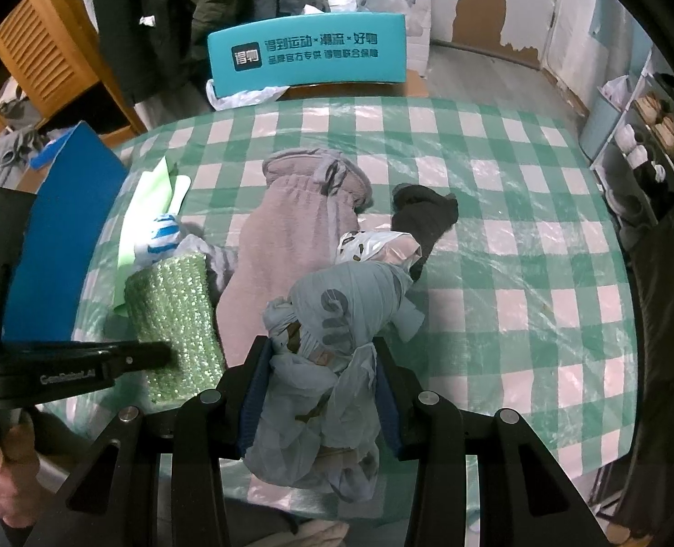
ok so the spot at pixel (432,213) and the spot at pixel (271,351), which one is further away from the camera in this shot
the spot at pixel (432,213)
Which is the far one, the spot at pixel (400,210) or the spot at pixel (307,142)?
the spot at pixel (307,142)
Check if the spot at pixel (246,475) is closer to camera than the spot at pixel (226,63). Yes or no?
yes
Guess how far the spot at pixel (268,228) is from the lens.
~193 mm
